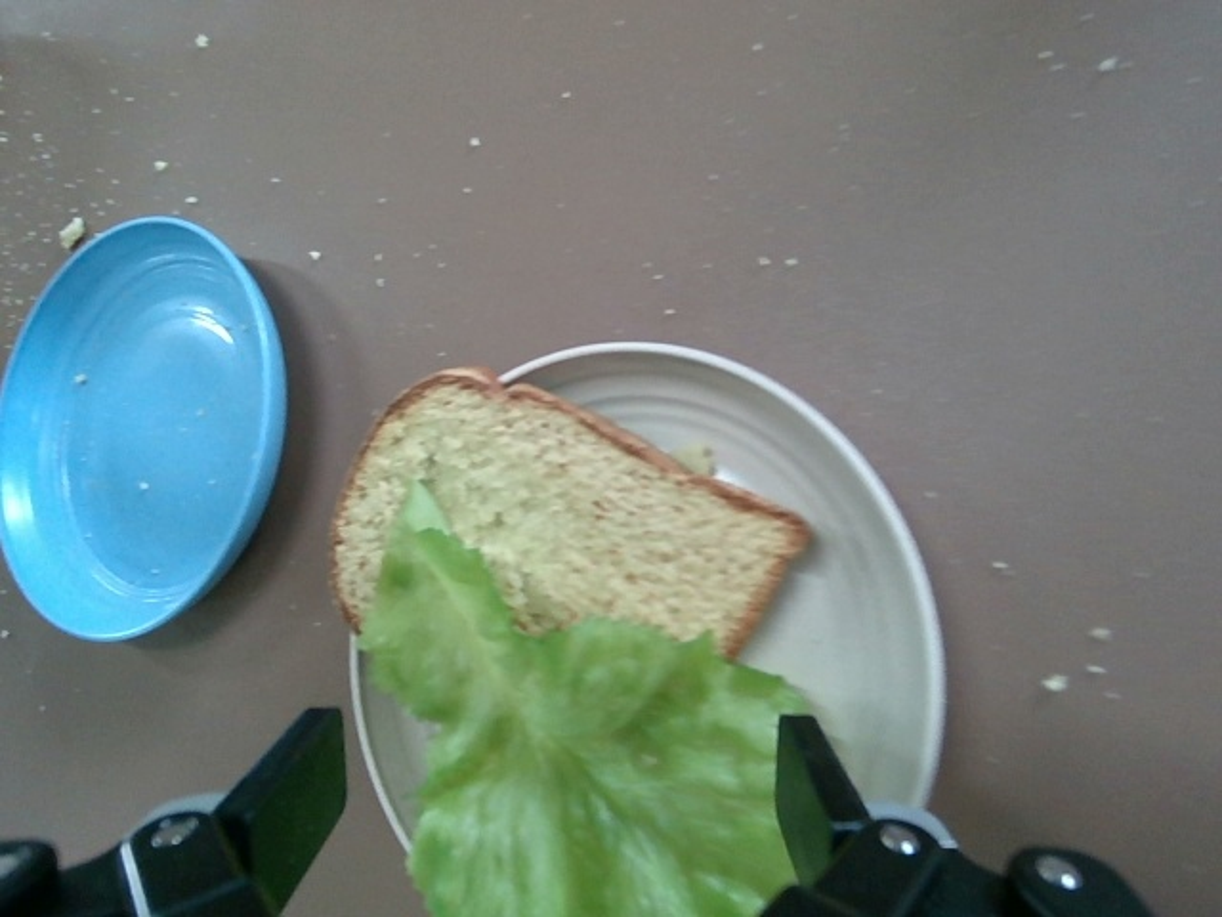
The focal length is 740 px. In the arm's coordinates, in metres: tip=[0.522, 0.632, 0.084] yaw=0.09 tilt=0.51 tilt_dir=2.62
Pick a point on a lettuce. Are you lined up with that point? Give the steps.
Lettuce: at (604, 749)
Spot straight below the gripper: (628, 707)
Error right in the image ~ -0.006 m
Error up in the image ~ -0.011 m
Image right, in the arm's axes = (cos(yaw), sin(yaw)) = (cos(0.09), sin(0.09)) = (0.996, 0.090)
Image up, in the arm's axes = (-sin(yaw), cos(yaw)) = (-0.090, 0.996)
Move = error right * image right + error up * image up = -0.006 * (0.996, 0.090) + (-0.011) * (-0.090, 0.996) = (-0.005, -0.011) m
Target = tip + move = (0.522, 0.632) + (-0.005, -0.011) = (0.517, 0.621) m
Distance to move = sqrt((-0.005)**2 + (-0.011)**2) = 0.012 m
Lined up (within 0.02 m)? 0.012 < 0.02, so yes
